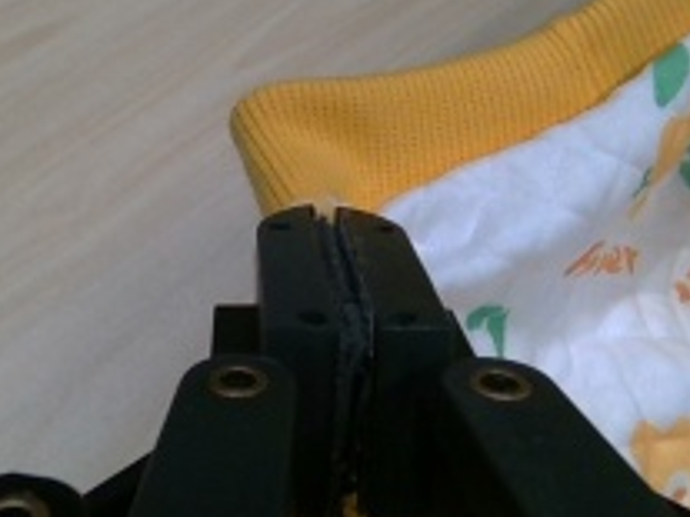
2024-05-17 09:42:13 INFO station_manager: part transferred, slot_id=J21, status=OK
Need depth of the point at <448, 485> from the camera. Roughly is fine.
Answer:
7 cm
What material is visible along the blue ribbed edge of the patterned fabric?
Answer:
The ribbed edge is yellow, not blue.
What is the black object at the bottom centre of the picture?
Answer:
A robotic gripper.
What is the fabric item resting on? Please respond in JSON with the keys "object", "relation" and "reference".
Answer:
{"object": "fabric item", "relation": "on", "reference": "pale surface"}
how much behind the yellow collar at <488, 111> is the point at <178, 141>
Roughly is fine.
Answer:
12 cm
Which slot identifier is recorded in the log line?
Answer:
The recorded slot identifier is J21.
